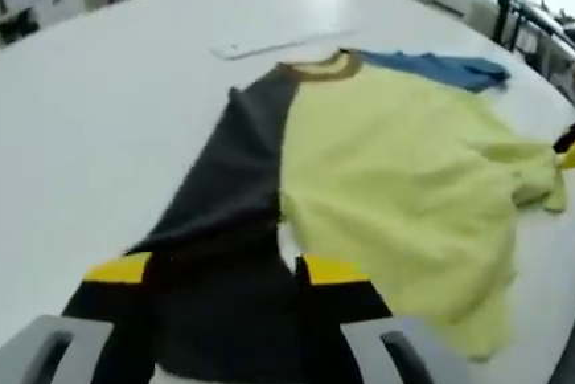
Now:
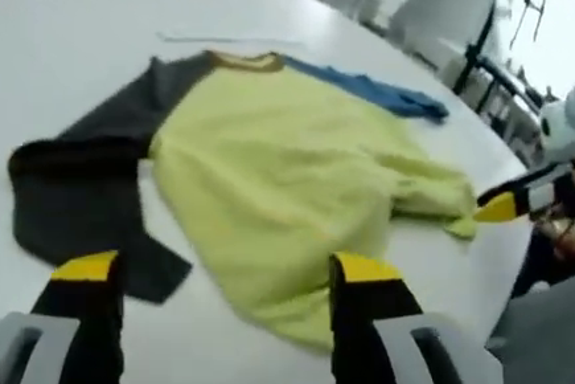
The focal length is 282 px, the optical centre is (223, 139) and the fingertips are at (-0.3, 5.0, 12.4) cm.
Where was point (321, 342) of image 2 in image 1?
[486, 355]
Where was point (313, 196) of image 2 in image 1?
[457, 219]
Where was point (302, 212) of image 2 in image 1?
[450, 238]
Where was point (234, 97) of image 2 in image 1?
[332, 117]
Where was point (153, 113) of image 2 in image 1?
[267, 162]
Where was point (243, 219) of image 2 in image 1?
[401, 261]
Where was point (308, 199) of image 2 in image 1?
[452, 222]
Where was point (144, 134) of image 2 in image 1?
[272, 194]
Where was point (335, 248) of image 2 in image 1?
[491, 270]
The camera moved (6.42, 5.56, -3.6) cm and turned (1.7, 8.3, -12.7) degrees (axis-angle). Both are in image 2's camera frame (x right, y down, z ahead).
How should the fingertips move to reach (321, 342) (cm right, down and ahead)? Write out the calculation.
In image 1: (486, 355)
Lens distortion: too large to triangulate
Estimated depth ≈ 13.7 cm
Right of the camera ≈ 6.3 cm
Down from the camera ≈ 13.0 cm
Offset = (right, down, depth) - fingertips = (6.3, 13.0, 13.7) - (-0.3, 5.0, 12.4) = (6.6, 8.0, 1.3) cm
Would closing now pinch that exact spot? no
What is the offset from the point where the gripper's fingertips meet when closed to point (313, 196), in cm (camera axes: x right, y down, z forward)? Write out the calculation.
In image 1: (457, 219)
Lens distortion: too large to triangulate
Estimated depth ≈ 20.8 cm
Right of the camera ≈ 7.1 cm
Down from the camera ≈ 4.5 cm
Offset = (right, down, depth) - fingertips = (7.1, 4.5, 20.8) - (-0.3, 5.0, 12.4) = (7.4, -0.5, 8.4) cm
Would closing now pinch that exact spot? no
